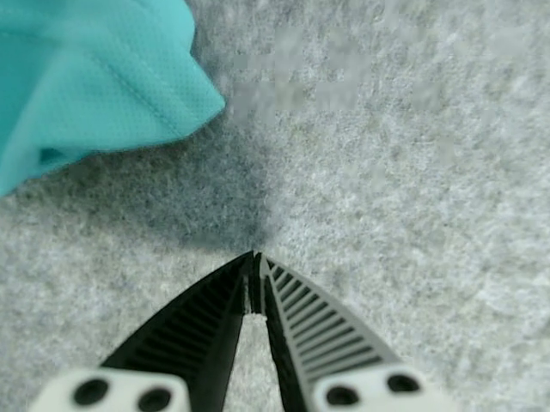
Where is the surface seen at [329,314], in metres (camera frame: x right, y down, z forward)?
(0.015, 0.027, 0.096)

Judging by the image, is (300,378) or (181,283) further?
(181,283)

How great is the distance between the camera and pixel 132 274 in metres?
0.129

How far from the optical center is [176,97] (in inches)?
4.09

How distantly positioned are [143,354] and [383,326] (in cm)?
8.8

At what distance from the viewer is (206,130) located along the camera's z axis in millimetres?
120

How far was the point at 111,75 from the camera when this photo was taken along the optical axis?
0.096 m

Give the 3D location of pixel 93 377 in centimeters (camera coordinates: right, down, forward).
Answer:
(-3.2, 3.2, 7.2)

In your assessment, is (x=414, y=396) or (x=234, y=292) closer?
(x=414, y=396)

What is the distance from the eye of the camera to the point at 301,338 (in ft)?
0.290

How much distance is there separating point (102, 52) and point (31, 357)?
10.6cm

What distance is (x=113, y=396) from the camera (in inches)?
2.69

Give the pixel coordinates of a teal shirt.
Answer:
(95, 86)

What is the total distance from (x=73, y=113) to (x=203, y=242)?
0.177 ft

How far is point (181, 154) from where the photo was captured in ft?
0.400

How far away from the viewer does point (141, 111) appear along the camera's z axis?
0.335 feet

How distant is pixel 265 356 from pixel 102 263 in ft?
0.210
